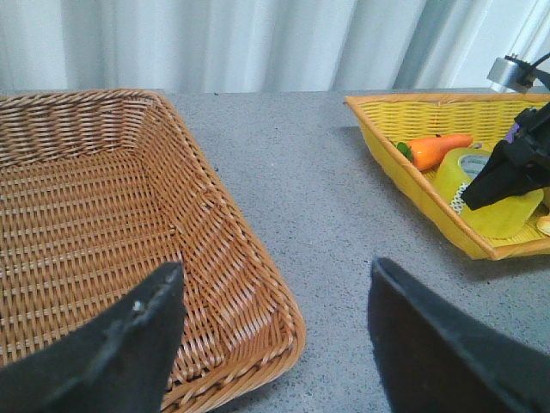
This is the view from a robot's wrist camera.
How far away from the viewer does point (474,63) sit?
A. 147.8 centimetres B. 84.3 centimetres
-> B
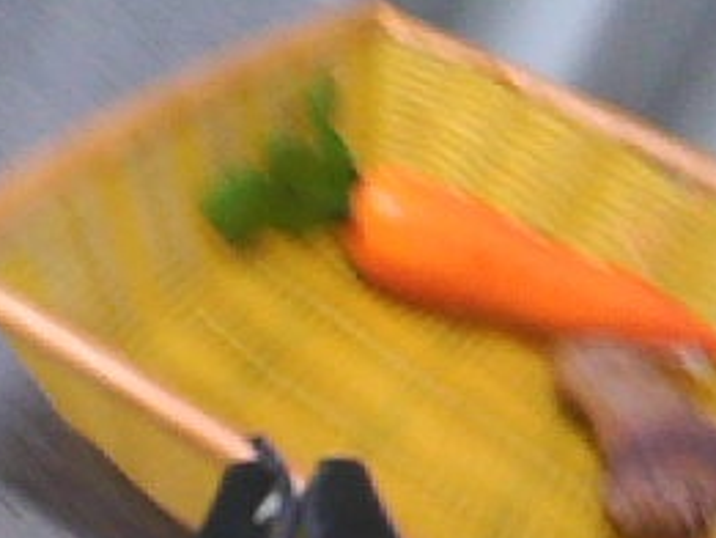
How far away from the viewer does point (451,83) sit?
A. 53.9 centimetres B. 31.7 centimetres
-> A
